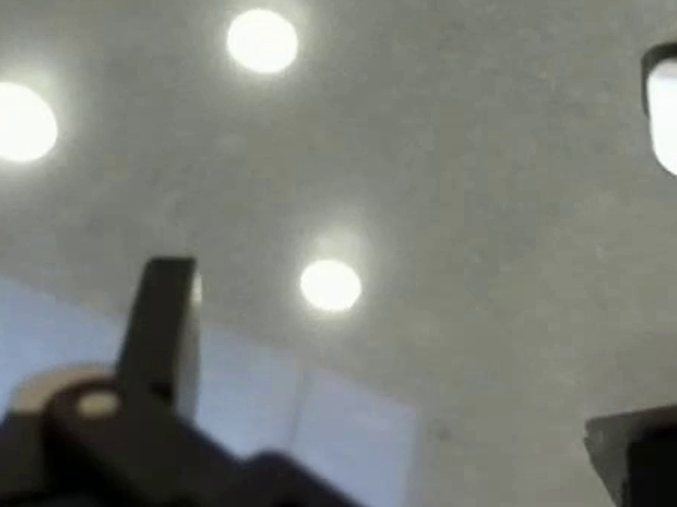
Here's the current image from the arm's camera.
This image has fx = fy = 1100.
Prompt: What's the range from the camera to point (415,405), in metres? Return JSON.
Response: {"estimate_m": 0.357}

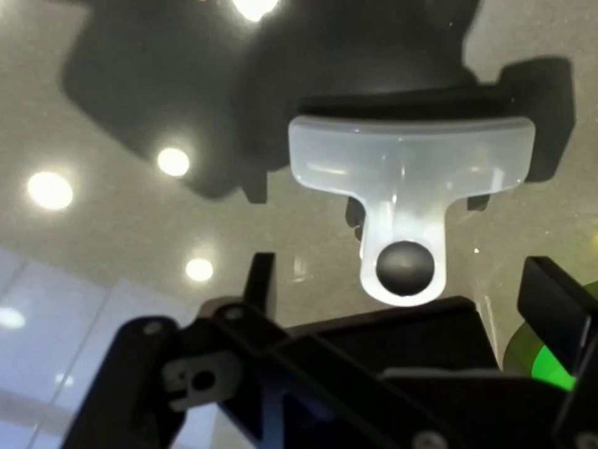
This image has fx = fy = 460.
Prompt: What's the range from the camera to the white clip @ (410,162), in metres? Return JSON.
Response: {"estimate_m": 0.163}

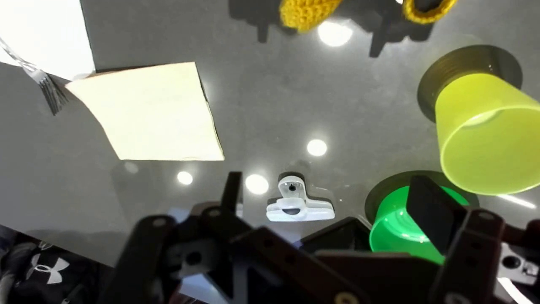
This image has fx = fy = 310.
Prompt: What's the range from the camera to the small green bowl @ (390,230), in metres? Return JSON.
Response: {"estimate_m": 0.379}

